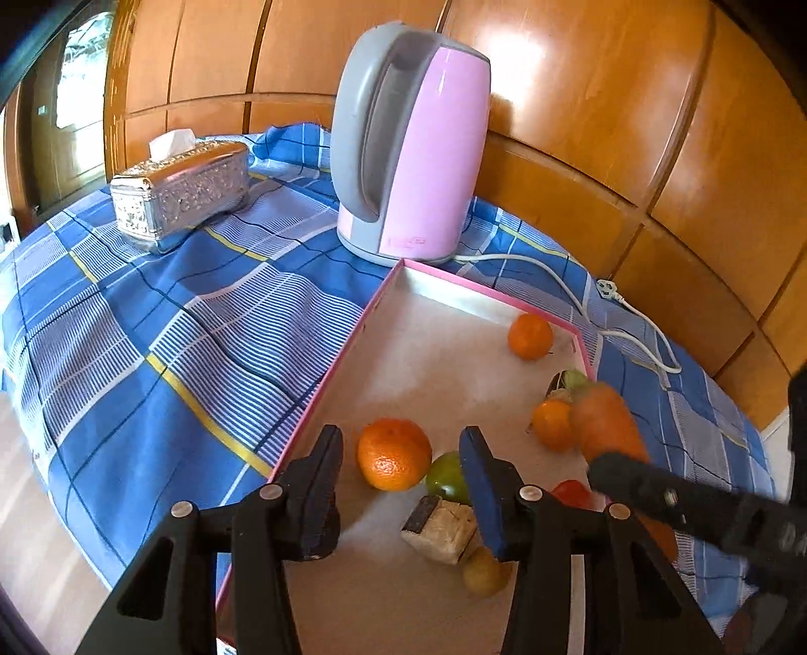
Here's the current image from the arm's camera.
(1) Robot gripper fingers open to 9 centimeters: is the orange fruit at (393, 451) too wide to fit between them? True or false?
Solution: false
(2) To reach the green fruit at (444, 478), which way would the red tomato at (570, 492) need to slide across the image, right or left?
Solution: left
(3) Which 3D move takes the pink kettle at (413, 99) to the green fruit at (444, 478), stated as camera left/right, up/down and forward/back distances?
Solution: right: 1.1 centimeters; down: 26.8 centimeters; back: 5.0 centimeters
(4) Which direction, right or left, gets the orange fruit at (393, 451) over to the red tomato at (570, 492)?
Solution: right
